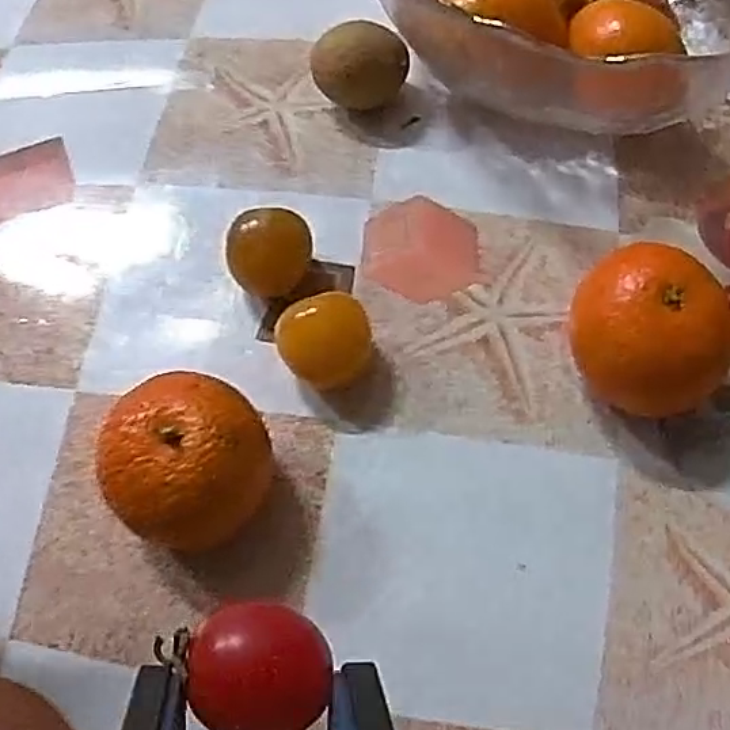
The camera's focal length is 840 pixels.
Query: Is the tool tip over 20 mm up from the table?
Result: Yes
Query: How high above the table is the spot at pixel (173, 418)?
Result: Its height is 29 mm.
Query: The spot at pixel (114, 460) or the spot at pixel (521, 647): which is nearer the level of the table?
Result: It's the spot at pixel (521, 647).
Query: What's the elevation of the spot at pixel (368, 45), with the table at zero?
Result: Its height is 21 mm.
